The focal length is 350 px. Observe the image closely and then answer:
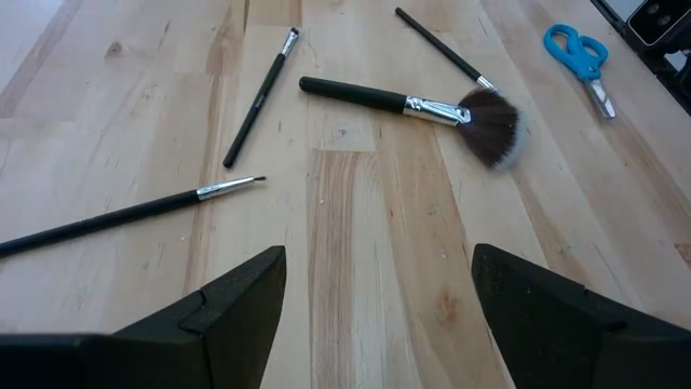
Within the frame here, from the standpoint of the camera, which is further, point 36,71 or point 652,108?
point 652,108

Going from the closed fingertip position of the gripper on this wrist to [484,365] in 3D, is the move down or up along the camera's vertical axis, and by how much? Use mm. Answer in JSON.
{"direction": "down", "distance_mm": 55}

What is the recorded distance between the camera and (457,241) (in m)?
0.187

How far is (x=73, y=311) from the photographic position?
14.2 centimetres

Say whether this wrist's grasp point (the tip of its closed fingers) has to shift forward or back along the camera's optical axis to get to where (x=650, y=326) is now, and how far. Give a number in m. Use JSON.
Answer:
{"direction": "back", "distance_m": 0.051}

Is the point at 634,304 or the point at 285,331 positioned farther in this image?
the point at 634,304

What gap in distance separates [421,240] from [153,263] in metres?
0.130

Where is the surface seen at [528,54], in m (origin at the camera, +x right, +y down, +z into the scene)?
(0.156, -0.124, 0.301)

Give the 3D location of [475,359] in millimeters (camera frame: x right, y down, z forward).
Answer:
(57, 72, 155)

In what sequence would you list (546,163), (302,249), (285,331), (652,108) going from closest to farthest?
(285,331)
(302,249)
(546,163)
(652,108)

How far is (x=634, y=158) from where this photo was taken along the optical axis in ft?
0.805

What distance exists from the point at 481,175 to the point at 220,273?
158mm

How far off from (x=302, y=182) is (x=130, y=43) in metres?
0.163

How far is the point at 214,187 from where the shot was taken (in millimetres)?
179

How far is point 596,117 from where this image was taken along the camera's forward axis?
0.265 metres

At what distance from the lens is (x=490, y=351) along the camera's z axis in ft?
0.517

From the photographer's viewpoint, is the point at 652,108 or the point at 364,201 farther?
the point at 652,108

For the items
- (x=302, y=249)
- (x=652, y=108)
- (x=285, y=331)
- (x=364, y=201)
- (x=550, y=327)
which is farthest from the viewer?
(x=652, y=108)

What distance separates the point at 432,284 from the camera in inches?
6.74

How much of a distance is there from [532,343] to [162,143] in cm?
19.7

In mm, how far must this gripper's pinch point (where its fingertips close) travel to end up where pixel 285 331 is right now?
67

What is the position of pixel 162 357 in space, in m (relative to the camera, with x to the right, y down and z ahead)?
(-0.026, 0.022, 0.048)

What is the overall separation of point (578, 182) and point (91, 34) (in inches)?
13.37

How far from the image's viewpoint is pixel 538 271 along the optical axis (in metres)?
0.083

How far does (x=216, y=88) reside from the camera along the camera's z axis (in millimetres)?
224

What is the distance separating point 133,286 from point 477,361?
0.508 feet

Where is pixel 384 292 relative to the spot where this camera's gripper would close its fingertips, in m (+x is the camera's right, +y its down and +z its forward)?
(0.007, 0.026, 0.056)
